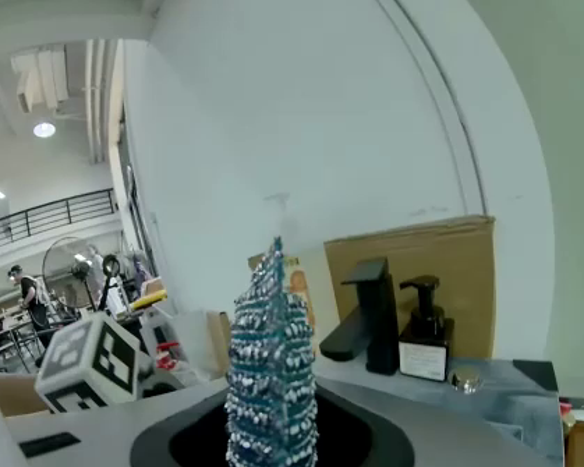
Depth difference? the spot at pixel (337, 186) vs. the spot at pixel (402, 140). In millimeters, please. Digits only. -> 97
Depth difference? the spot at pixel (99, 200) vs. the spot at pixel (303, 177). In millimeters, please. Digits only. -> 3826
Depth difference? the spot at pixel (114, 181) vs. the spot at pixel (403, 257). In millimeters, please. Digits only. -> 3784
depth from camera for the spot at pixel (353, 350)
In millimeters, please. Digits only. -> 179
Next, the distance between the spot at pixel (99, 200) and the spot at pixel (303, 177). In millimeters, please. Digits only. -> 6308
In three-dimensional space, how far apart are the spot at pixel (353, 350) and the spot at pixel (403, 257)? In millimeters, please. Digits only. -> 190
